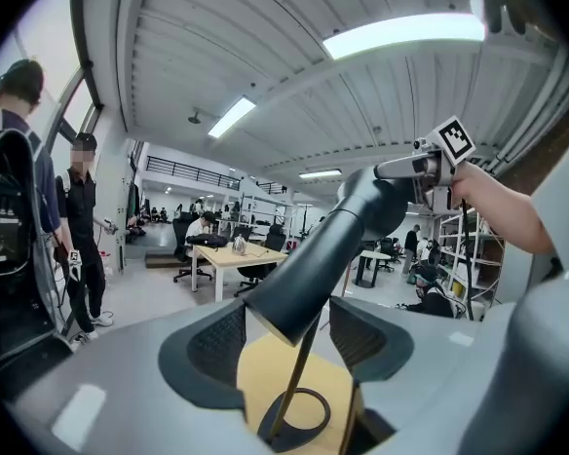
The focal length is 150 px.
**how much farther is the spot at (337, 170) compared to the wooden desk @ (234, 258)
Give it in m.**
Depth difference is 1.67 m.

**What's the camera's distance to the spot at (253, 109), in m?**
Its depth is about 1.71 m.

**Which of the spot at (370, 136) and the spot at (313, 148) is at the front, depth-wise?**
I'd say the spot at (370, 136).

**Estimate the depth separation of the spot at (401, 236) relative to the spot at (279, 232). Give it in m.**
The spot at (401, 236) is farther by 2.55 m.

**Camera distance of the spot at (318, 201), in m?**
Maybe 5.14 m.

